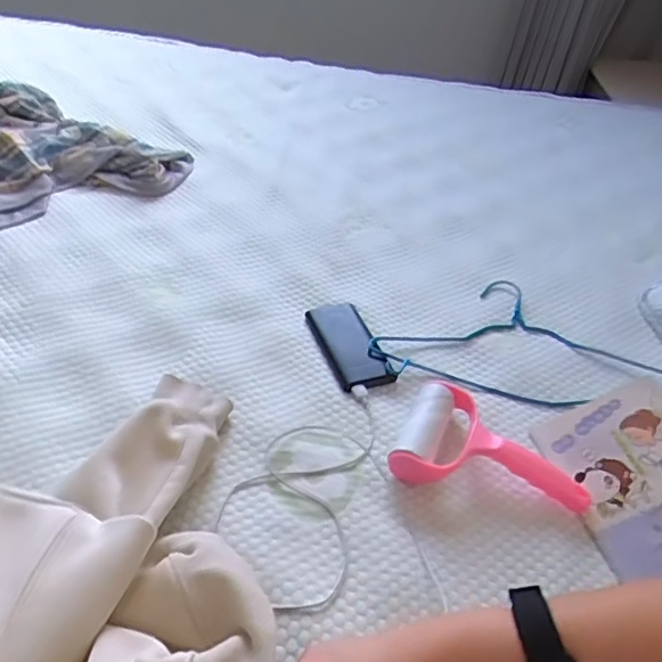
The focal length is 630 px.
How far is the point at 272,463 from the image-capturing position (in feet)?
2.102

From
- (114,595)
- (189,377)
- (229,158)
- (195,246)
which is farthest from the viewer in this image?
(229,158)

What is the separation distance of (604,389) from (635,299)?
0.222m

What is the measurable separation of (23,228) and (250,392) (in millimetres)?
456

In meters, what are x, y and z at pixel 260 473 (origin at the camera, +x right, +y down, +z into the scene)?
(-0.070, 0.141, 0.633)

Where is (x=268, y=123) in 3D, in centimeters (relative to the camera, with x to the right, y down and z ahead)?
(-12.5, -41.2, 124.3)

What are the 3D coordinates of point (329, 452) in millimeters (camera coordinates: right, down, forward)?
(-1, 127, 664)

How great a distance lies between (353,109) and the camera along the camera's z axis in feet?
4.547

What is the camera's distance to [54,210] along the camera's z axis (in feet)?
3.107

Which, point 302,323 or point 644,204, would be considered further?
point 644,204

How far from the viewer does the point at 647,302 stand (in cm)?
88.1

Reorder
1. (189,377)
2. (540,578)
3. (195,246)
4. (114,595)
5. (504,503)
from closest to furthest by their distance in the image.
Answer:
1. (114,595)
2. (540,578)
3. (504,503)
4. (189,377)
5. (195,246)

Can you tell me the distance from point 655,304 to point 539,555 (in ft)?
1.459

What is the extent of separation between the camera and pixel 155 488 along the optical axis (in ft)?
1.821

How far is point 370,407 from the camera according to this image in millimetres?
719

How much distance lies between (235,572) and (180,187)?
747 millimetres

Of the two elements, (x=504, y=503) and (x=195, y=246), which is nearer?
(x=504, y=503)

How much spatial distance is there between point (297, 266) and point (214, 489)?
1.304 feet

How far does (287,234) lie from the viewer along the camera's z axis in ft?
3.256

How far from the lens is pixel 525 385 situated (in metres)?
0.764

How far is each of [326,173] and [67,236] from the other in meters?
0.476

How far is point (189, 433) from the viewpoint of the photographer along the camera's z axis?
1.986ft

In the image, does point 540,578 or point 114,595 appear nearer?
point 114,595
